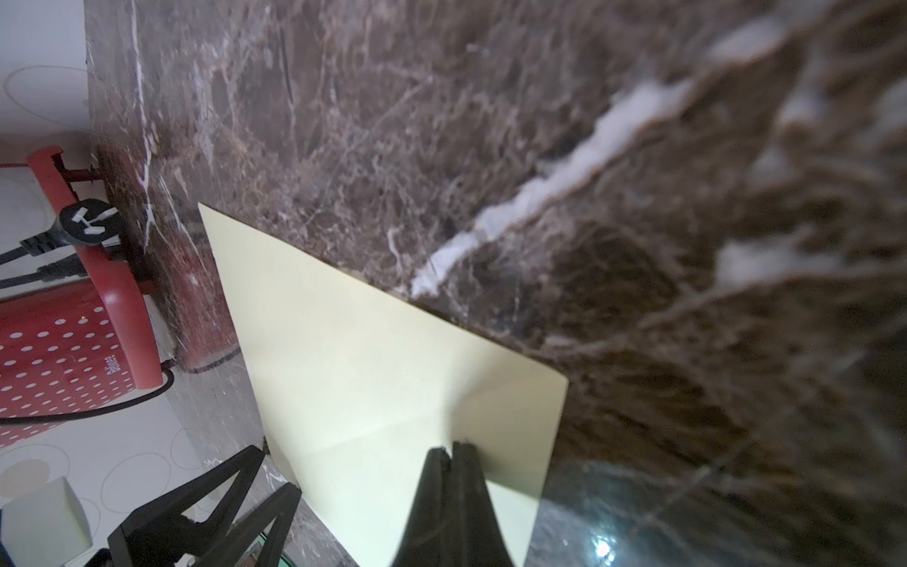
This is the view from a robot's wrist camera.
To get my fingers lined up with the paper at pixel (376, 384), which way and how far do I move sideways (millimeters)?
28 mm to the left
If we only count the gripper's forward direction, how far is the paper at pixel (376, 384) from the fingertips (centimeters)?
2.4 cm
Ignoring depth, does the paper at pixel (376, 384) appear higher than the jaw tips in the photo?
yes
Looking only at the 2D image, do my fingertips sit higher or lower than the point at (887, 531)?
higher
